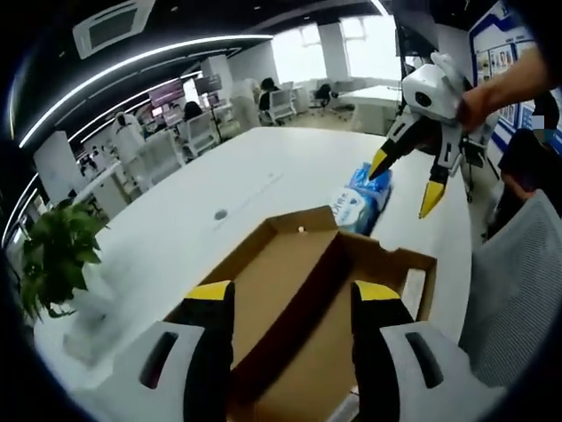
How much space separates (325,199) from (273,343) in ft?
1.16

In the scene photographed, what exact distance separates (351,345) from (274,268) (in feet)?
0.55

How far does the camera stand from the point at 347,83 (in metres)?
3.73

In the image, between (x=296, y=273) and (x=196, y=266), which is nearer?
(x=296, y=273)

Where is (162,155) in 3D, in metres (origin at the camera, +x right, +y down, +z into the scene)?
(-1.267, -0.568, 1.645)

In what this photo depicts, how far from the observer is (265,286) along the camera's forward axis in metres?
0.26

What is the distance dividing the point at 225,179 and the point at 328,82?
4853 millimetres

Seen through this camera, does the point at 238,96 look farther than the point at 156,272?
Yes

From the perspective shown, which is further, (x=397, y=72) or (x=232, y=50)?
(x=232, y=50)

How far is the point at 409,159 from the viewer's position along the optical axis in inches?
20.84

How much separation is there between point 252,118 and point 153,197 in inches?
88.13

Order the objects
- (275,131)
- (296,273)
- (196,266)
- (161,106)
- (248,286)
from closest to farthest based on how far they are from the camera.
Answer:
(296,273), (248,286), (196,266), (275,131), (161,106)

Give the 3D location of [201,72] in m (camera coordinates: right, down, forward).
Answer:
(-2.847, -4.813, 4.855)

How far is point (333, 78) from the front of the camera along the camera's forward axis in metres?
3.87

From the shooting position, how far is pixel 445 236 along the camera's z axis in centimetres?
28.3

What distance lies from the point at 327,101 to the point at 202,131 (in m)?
3.22

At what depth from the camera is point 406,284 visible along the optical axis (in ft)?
0.63

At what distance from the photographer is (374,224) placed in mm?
365

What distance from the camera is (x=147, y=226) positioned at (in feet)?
1.75

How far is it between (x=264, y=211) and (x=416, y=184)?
433 millimetres

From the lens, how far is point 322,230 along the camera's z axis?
0.961 ft

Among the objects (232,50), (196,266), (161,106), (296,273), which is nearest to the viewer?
(296,273)

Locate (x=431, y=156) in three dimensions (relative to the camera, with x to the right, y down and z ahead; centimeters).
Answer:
(56.3, -19.9, 52.0)
